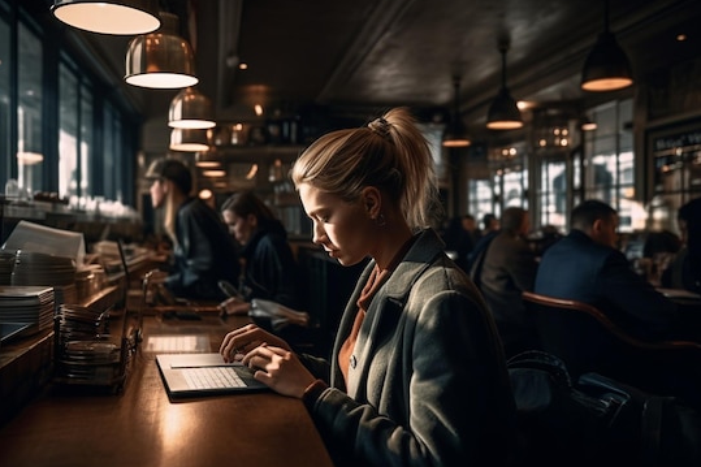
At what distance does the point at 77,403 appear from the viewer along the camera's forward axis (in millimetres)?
1689

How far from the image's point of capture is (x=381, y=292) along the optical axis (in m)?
1.63

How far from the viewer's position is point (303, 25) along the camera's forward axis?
23.1 ft

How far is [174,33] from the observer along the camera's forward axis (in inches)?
119

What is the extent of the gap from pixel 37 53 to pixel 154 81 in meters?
3.91

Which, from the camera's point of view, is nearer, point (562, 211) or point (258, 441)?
point (258, 441)

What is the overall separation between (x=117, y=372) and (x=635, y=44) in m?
6.88

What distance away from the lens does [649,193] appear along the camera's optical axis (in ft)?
28.6

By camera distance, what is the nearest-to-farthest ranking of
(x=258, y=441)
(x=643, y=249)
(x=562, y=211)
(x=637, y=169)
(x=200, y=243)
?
1. (x=258, y=441)
2. (x=200, y=243)
3. (x=643, y=249)
4. (x=637, y=169)
5. (x=562, y=211)

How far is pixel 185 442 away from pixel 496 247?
3944 millimetres

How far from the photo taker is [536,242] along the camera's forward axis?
360 inches

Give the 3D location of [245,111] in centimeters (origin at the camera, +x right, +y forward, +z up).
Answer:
(-180, 1196, 209)

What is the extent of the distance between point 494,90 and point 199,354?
859 centimetres

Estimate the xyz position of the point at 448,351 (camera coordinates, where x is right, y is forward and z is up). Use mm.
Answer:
(184, 1328, -224)

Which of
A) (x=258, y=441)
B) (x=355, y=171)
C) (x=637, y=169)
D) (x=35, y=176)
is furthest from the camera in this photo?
(x=637, y=169)

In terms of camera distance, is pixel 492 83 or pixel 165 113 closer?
pixel 492 83

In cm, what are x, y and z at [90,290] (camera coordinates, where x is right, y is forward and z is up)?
(-112, 298, -25)

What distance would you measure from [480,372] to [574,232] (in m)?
2.78

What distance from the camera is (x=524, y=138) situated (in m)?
11.6

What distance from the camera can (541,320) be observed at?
3518mm

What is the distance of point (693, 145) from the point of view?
791 centimetres

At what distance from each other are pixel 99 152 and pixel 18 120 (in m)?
3.82

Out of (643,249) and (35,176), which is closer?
(35,176)
